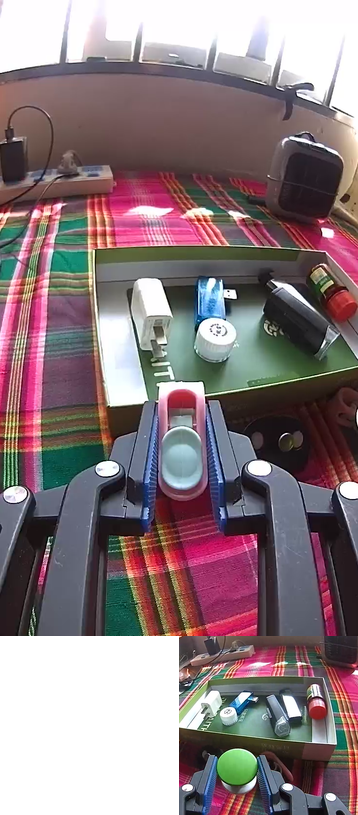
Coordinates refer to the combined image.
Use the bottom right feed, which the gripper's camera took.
Could you figure out which of the green-topped knob @ [237, 769] and the spot at [345, 709] is farther away? Return JSON.

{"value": "spot at [345, 709]"}

Does the spot at [209, 686] appear closer to the camera than the spot at [299, 659] in this picture? Return JSON.

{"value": true}

I'd like to know which is nearer the camera: the spot at [226, 672] or the spot at [353, 723]. Return JSON.

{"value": "spot at [353, 723]"}

How far is the spot at [357, 762] from where the picture was taken? (Unit: cm) Return JSON.

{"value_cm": 16.6}

